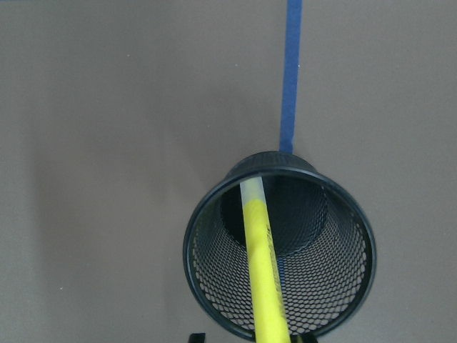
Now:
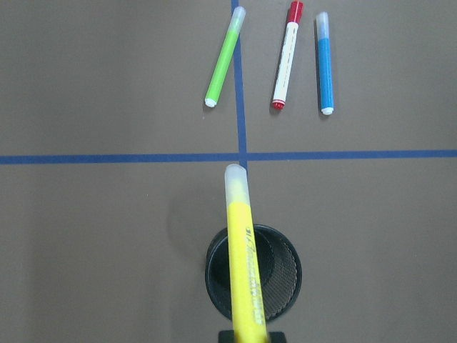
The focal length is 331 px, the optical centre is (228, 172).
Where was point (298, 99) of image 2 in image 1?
out of view
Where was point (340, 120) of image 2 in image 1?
out of view
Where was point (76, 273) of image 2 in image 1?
[33, 170]
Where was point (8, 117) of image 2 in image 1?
out of view
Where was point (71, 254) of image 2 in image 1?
[23, 143]
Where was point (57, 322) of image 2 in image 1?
[15, 233]
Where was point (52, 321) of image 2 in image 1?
[9, 230]
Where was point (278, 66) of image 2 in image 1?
out of view
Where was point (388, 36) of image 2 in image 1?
out of view
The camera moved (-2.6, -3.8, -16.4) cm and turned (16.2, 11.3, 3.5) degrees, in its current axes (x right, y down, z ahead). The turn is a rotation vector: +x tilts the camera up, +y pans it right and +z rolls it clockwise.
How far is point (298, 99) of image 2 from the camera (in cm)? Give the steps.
Match in image 1: out of view, so can't triangulate
Depth by eye: about 43.0 cm
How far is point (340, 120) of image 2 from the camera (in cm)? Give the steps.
Match in image 1: out of view, so can't triangulate
Depth by eye: about 43.2 cm
